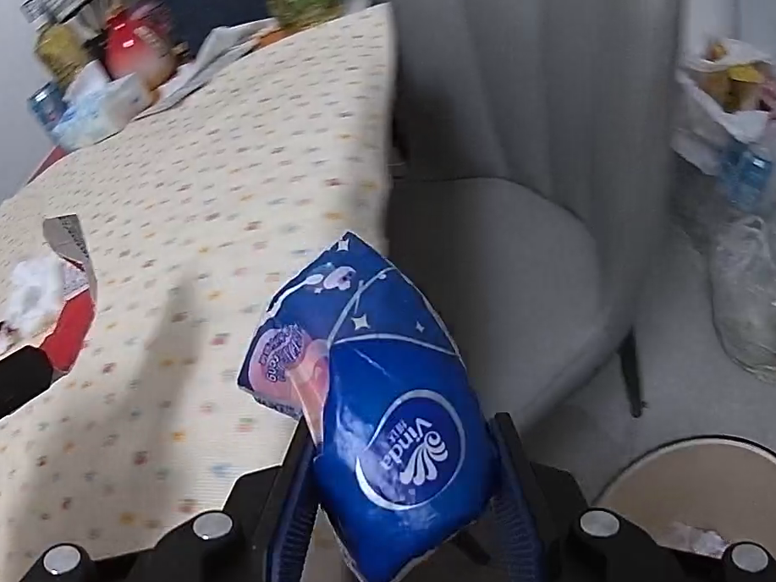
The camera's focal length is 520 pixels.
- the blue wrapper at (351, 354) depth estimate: 4.3 inches
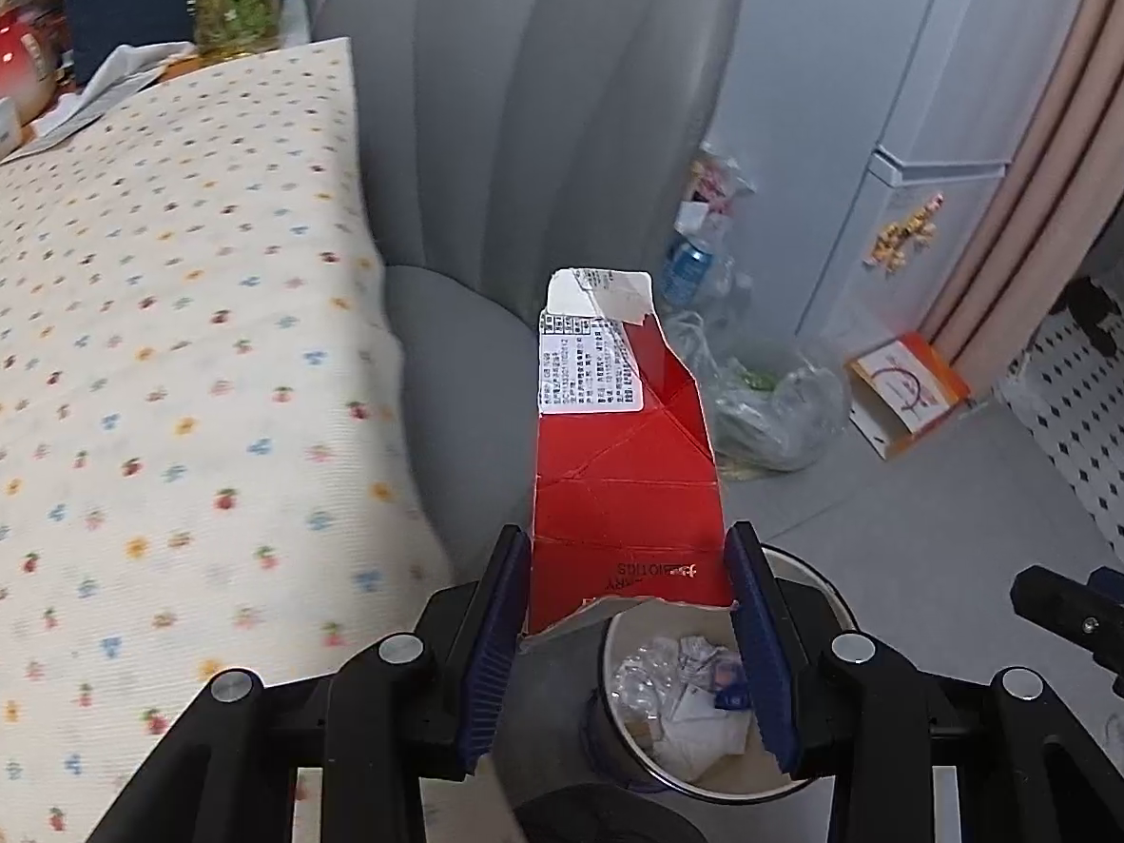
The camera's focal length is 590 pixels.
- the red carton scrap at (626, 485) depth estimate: 5.7 inches
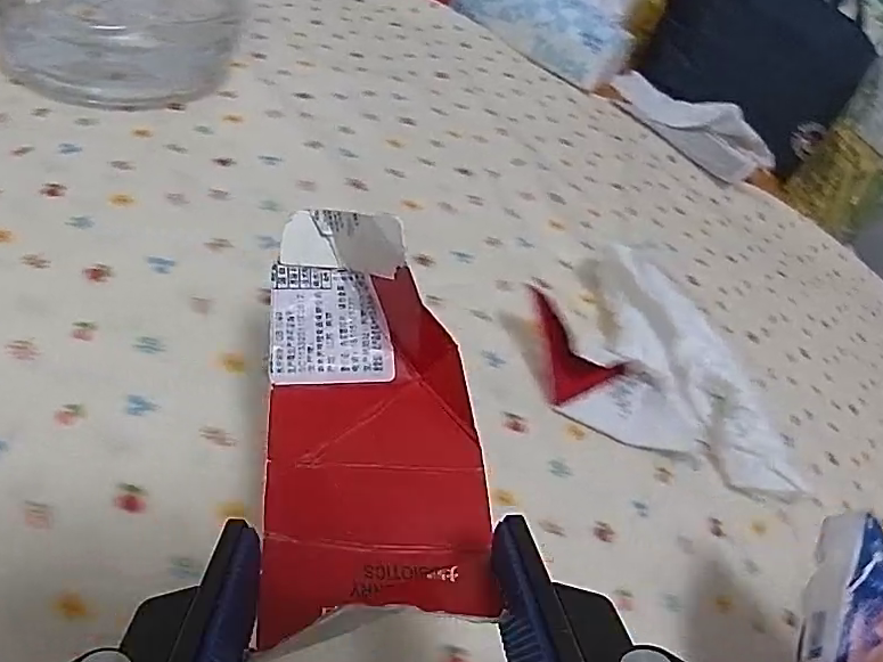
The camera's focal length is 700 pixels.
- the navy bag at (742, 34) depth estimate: 21.8 inches
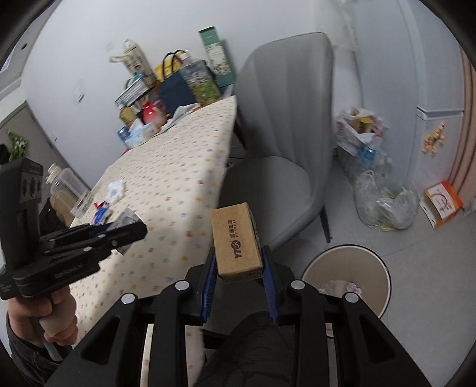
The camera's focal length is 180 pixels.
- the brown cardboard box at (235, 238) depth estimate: 4.3 inches
